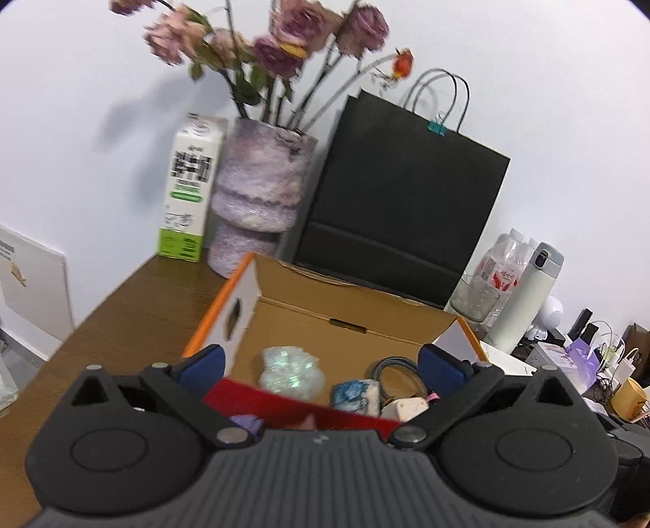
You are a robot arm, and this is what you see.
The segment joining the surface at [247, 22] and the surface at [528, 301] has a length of 27 inches.
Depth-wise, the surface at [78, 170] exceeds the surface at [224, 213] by 3 inches.
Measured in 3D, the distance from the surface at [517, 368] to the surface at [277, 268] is 17 inches.
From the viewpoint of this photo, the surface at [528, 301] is 17 inches away.
